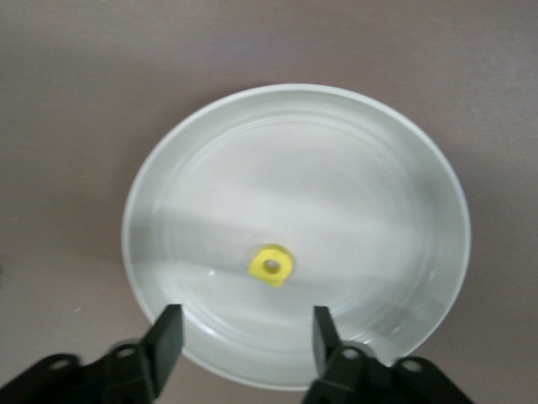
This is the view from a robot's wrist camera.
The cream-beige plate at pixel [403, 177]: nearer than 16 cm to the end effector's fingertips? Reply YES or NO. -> YES
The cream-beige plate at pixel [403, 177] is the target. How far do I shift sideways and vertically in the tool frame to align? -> 8.6 cm to the right / 7.2 cm up
